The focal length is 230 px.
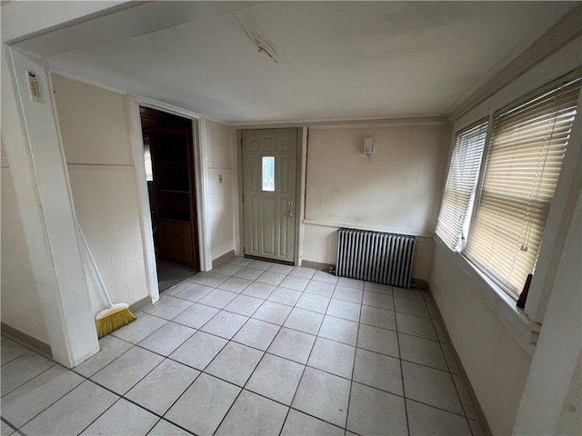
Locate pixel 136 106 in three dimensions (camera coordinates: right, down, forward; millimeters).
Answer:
(-1442, -1043, 2125)

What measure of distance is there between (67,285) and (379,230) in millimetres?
3153

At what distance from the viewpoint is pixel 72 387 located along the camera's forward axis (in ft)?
5.00

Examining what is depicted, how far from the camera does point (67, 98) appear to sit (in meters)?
1.68

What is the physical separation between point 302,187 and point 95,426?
114 inches

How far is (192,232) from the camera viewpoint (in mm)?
3295

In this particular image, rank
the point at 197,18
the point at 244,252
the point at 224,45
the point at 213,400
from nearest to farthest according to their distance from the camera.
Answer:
the point at 197,18
the point at 224,45
the point at 213,400
the point at 244,252

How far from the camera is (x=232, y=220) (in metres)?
3.81

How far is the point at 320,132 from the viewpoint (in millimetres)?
3113

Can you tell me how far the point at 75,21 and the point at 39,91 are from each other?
26.1 inches

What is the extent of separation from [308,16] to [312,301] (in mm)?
2484

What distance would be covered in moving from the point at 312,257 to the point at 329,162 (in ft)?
4.77

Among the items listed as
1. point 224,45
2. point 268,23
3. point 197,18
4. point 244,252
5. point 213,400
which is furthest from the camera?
point 244,252

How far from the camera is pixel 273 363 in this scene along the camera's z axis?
1762 millimetres

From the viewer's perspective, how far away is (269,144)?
3395 millimetres

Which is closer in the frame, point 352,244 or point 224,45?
point 224,45

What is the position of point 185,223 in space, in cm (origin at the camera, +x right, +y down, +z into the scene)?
(-155, 9, 333)

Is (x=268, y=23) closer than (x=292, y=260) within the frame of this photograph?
Yes

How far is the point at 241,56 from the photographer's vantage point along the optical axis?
4.44 feet

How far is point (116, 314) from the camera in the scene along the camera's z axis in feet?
6.79

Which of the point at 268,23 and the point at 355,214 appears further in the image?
the point at 355,214

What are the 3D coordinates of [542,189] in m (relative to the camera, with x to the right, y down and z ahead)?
(1.20, -0.14, 1.08)

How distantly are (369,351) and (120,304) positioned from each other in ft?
7.41
